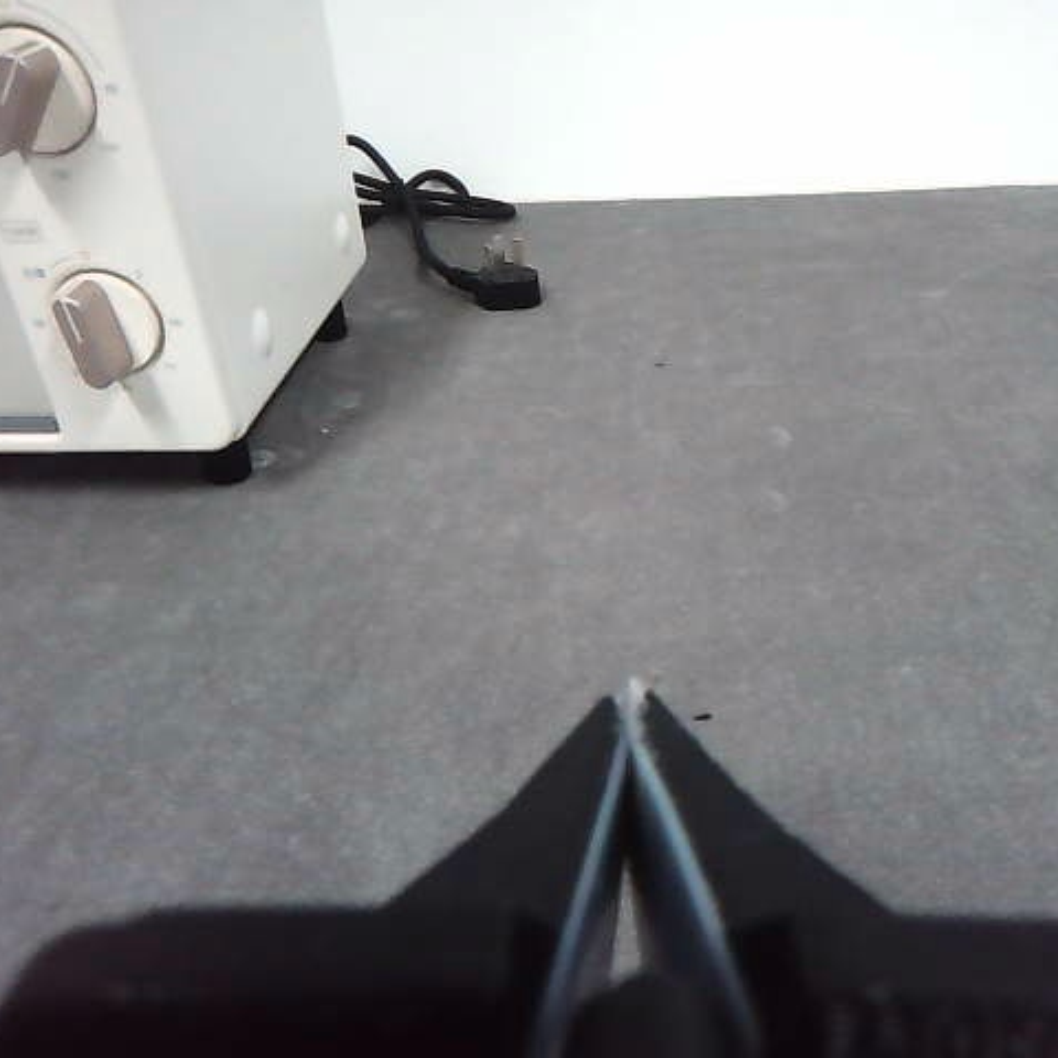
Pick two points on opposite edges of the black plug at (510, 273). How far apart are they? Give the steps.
Physical span ≈ 3.4 cm
Edge pixels: (477, 273), (536, 273)
Apparent span = 536 - 477 = 59 px
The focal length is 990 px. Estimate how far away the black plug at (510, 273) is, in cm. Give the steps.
Depth = focal length · physical span / apparent span = 990 · 3.4 / 59 = 57.1 cm
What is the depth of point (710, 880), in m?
0.08
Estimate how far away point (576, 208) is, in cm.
72.0
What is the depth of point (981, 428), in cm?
43.7
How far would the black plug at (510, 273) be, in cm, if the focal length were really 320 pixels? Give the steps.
Depth = focal length · physical span / apparent span = 320 · 3.4 / 59 = 18.4 cm
